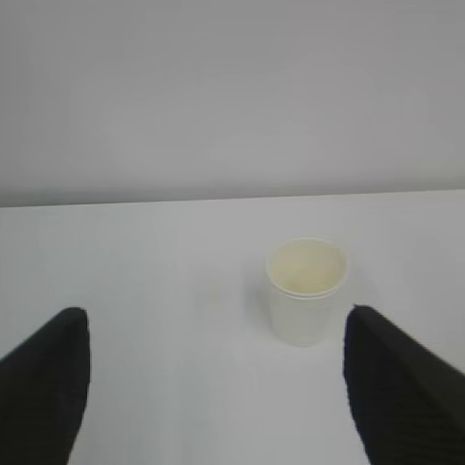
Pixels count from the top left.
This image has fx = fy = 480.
What's the forward offset of the cup from the fingertips along the tool axis (centimetres)? Number only. -> 31.6
How far must the arm move sideways so the gripper is aligned with the cup (centimetres)? Number only. Use signs: + is left. -> -9.3
